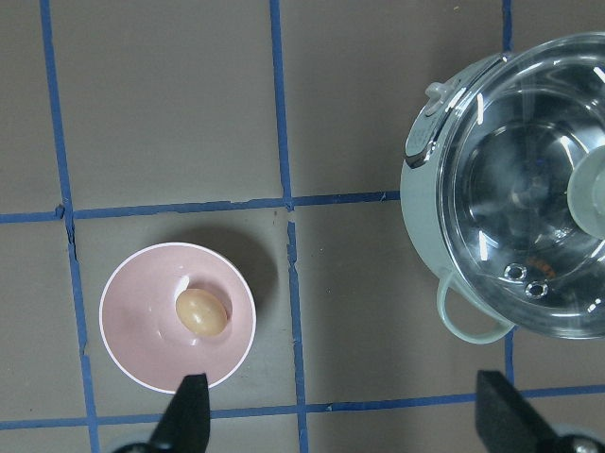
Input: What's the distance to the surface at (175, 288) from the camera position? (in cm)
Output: 47.7
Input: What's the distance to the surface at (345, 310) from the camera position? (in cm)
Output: 49.1
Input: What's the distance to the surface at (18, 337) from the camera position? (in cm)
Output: 48.9
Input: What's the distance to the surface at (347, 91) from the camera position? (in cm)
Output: 46.6
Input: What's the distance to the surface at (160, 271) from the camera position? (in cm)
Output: 46.3
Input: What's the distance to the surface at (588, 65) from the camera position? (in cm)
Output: 35.4
